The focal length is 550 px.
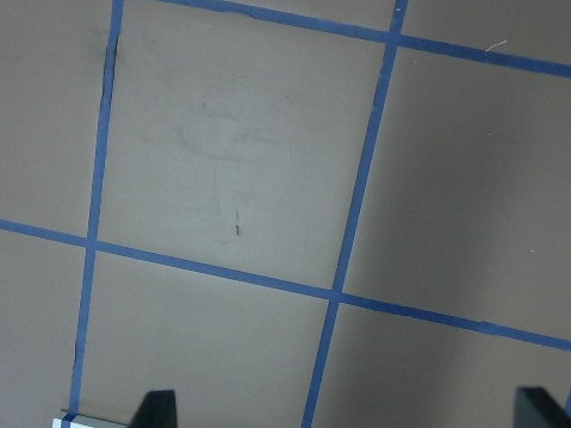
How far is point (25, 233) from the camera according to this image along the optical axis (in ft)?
1.792

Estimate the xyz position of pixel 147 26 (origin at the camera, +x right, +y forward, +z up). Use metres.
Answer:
(-0.121, 0.483, 0.164)

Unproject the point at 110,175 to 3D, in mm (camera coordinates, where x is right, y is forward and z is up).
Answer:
(-164, 521, 36)

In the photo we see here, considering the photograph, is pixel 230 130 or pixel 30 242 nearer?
pixel 230 130

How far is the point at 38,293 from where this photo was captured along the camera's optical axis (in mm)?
560

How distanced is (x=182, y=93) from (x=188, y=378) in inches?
11.12

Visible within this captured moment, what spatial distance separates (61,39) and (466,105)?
0.362 meters

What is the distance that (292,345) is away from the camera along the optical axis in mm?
541

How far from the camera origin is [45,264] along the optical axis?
551 mm

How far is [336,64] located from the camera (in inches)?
18.56

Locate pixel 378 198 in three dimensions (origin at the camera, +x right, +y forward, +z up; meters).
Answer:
(0.084, 0.495, 0.014)

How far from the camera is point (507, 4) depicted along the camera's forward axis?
1.454 ft

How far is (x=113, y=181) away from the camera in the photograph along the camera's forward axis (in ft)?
1.712

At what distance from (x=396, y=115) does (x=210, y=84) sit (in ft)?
0.545

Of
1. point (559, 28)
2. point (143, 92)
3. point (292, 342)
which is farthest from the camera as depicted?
point (292, 342)

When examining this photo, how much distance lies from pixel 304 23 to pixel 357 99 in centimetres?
7.9

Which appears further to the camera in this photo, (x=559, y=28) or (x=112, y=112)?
(x=112, y=112)

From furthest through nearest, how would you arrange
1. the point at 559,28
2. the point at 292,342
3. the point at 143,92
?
the point at 292,342 > the point at 143,92 > the point at 559,28

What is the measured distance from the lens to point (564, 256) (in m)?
0.488

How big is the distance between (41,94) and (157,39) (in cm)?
12.3

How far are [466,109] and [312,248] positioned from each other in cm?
18.4

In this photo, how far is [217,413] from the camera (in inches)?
22.41

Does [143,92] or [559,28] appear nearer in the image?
[559,28]
